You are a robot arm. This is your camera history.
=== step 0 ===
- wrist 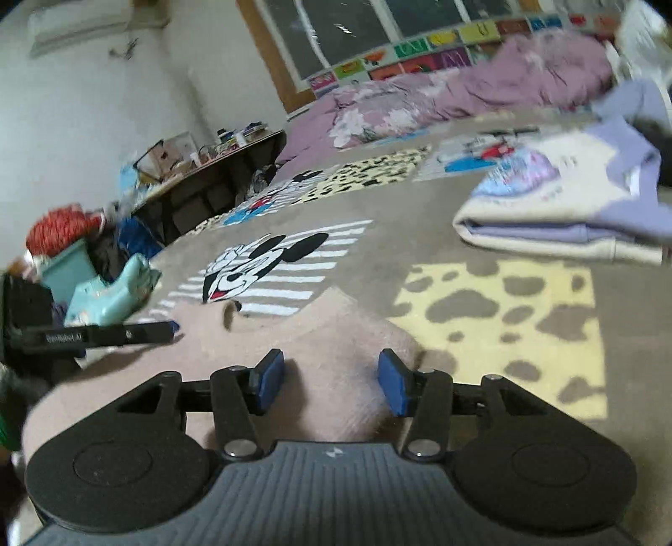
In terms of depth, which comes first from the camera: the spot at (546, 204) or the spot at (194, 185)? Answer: Going with the spot at (546, 204).
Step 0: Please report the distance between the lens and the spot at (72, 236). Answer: 93.7 cm from the camera.
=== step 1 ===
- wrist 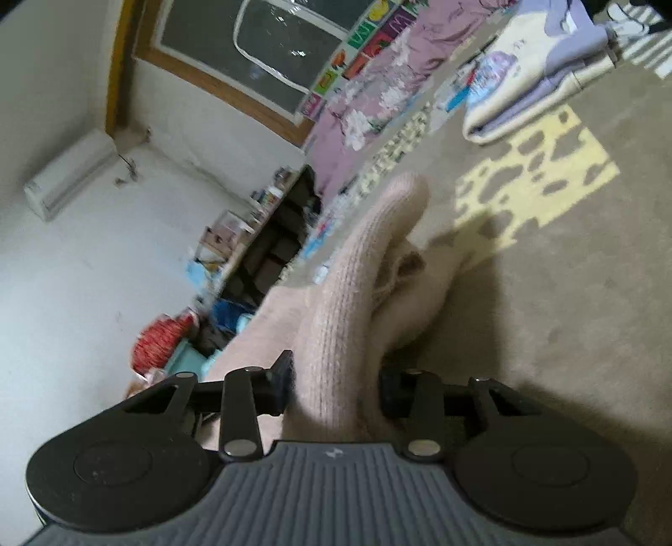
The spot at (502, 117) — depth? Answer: It's roughly 23.2 cm from the lens.
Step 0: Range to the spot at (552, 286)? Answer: That's 16.0 cm.
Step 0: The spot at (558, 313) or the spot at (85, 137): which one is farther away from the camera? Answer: The spot at (85, 137).
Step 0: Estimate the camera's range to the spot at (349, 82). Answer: 137.4 cm from the camera.
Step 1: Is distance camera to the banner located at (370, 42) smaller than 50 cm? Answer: nope
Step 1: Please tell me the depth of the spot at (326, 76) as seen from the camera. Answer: Around 141.8 cm.
